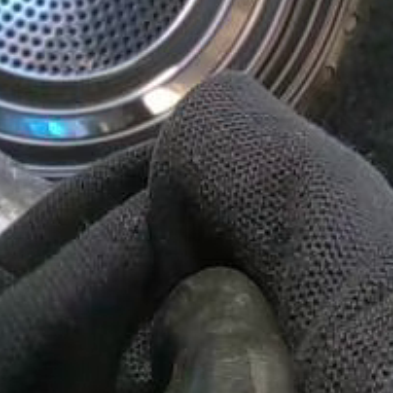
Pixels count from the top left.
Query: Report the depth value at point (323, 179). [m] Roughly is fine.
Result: about 0.08 m
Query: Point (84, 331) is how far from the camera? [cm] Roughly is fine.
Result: about 9 cm
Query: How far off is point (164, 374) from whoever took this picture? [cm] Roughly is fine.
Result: about 8 cm
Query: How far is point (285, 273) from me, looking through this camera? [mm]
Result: about 76 mm
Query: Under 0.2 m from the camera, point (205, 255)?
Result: yes
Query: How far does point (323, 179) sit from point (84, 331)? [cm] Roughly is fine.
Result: about 3 cm
